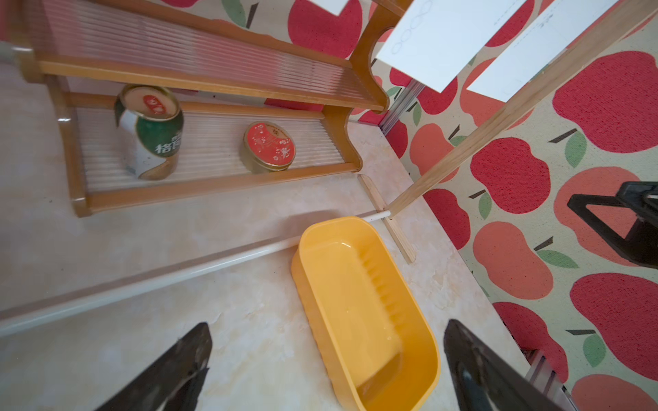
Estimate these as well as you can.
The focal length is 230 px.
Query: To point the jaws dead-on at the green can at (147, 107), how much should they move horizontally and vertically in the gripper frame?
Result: Left by 19.3cm, then up by 6.1cm
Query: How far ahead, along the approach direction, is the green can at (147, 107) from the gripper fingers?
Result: 20.5cm
